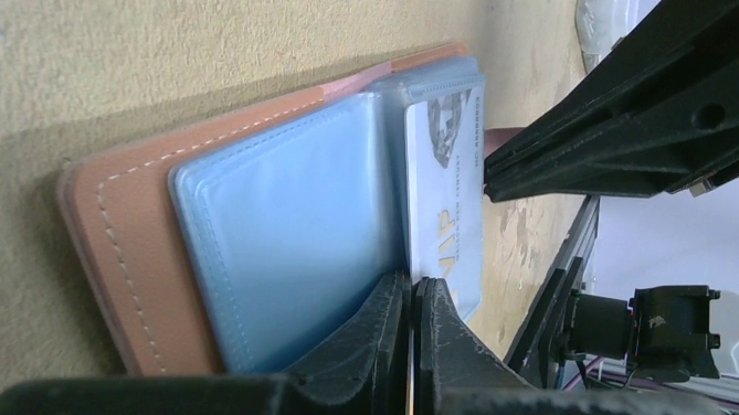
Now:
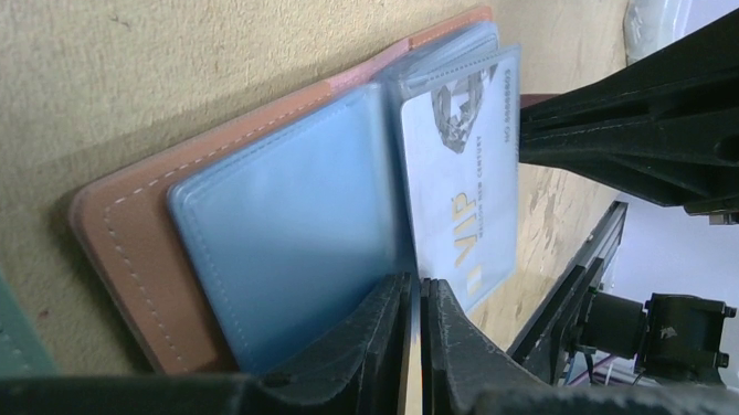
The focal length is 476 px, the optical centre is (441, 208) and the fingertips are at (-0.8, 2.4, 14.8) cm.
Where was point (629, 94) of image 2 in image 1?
[595, 101]
